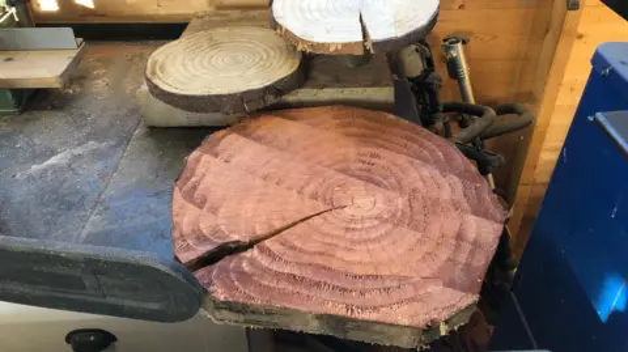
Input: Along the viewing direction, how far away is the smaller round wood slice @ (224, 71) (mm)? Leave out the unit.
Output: 1668
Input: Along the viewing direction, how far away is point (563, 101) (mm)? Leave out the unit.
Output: 2372
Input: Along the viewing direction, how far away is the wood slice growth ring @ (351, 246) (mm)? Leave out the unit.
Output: 1366
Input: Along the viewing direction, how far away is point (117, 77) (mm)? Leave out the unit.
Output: 1957
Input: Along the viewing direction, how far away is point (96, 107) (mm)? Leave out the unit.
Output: 1857
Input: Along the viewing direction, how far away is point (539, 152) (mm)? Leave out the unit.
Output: 2430
